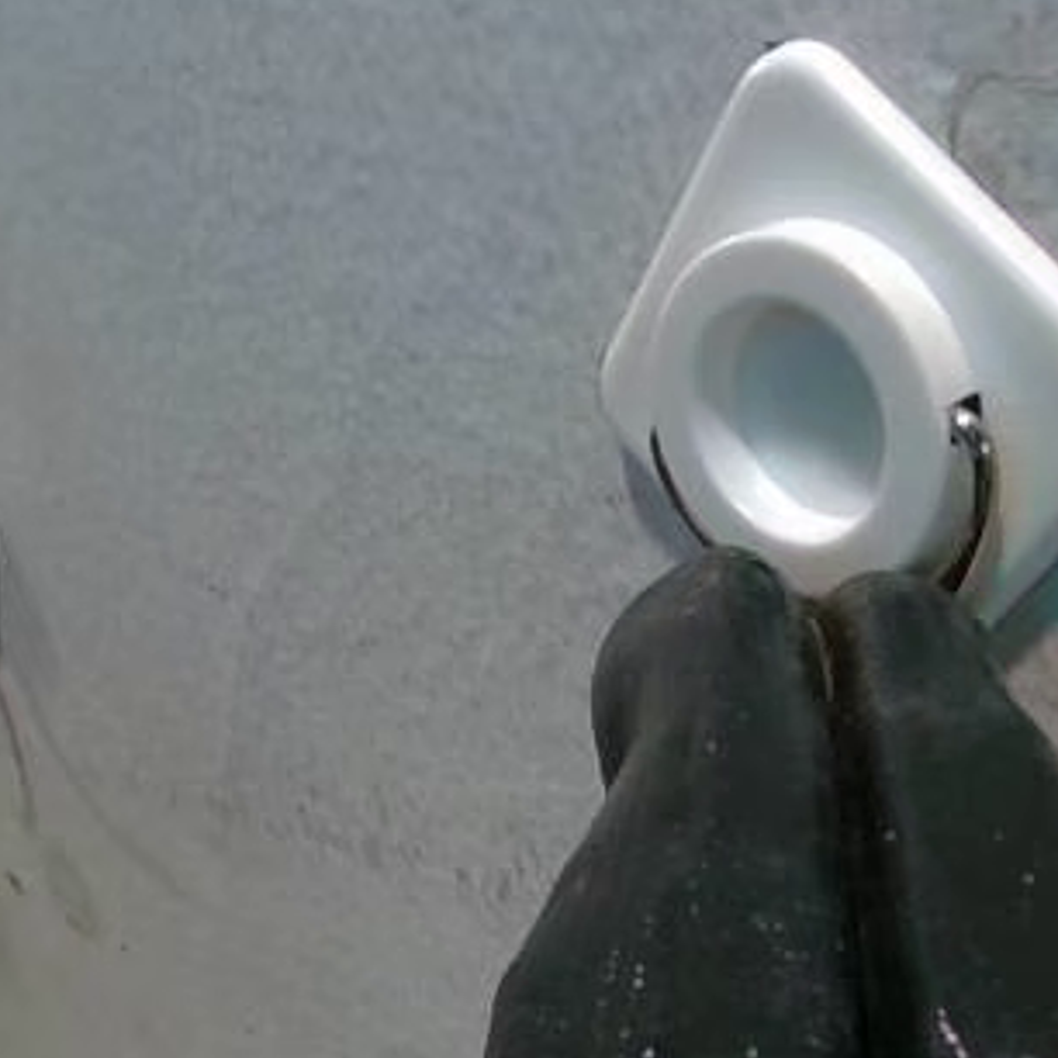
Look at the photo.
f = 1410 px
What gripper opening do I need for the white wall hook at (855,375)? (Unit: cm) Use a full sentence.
To fit around the white wall hook at (855,375), the fingers should spread 4.9 cm.
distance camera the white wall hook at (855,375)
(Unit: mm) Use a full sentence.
The z-distance from the camera to the white wall hook at (855,375) is 124 mm.
